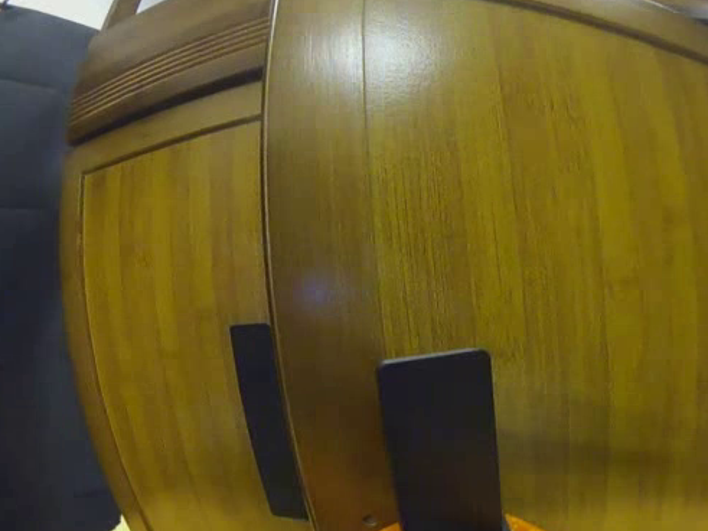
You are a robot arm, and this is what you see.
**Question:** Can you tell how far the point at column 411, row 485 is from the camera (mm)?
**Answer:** 116 millimeters

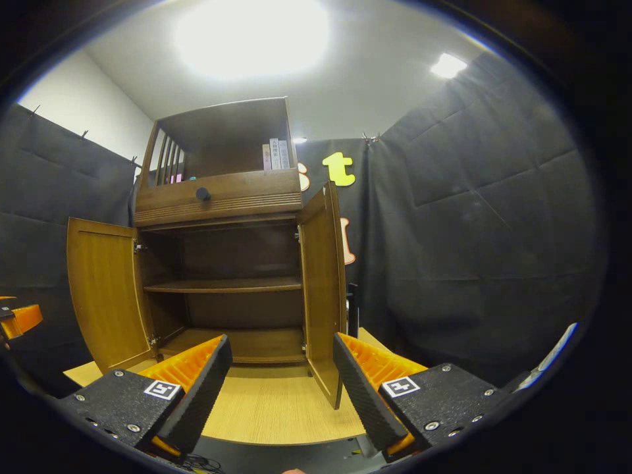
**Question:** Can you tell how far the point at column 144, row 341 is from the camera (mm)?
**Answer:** 429 millimeters

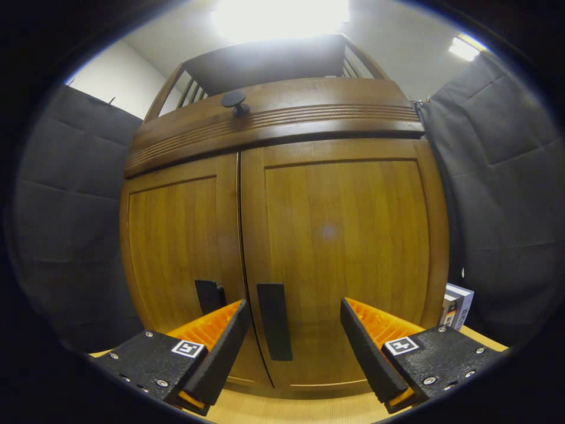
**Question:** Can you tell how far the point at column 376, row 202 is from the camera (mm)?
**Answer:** 208 millimeters

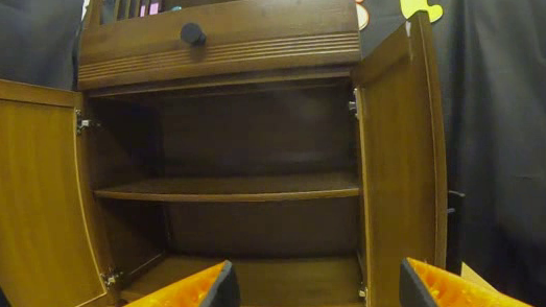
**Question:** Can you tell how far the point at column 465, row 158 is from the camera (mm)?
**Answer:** 1088 millimeters

